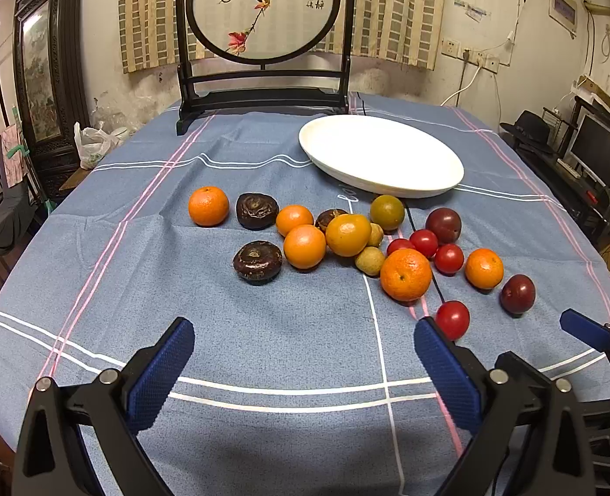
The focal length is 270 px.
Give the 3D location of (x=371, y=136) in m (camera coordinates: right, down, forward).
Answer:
(0.121, -0.203, 0.449)

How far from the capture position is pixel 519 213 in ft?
1.069

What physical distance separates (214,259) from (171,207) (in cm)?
9.8

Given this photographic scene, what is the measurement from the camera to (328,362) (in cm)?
18.2

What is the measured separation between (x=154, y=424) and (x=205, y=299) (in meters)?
0.114

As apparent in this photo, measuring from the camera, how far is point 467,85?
0.961 metres

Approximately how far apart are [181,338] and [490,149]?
0.672m

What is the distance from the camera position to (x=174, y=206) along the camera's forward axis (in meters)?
0.288

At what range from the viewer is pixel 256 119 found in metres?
0.503

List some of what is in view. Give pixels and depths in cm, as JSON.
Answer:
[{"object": "greenish fruit", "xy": [387, 212], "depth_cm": 26.6}, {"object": "blue cloth", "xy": [111, 264], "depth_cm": 23.4}, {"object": "white plate", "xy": [380, 157], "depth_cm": 39.6}, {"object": "yellow-orange fruit", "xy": [348, 234], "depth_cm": 22.6}]

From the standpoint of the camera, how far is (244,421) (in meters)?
0.148

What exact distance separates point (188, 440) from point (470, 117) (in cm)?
93.0

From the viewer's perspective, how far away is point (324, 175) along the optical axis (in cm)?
34.9

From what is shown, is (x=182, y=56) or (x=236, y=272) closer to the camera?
(x=236, y=272)

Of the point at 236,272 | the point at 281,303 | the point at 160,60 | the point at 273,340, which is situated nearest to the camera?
the point at 273,340

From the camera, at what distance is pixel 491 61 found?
846mm

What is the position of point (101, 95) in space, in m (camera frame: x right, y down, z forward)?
(-1.162, -0.870, 1.010)

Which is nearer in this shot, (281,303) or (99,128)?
(281,303)
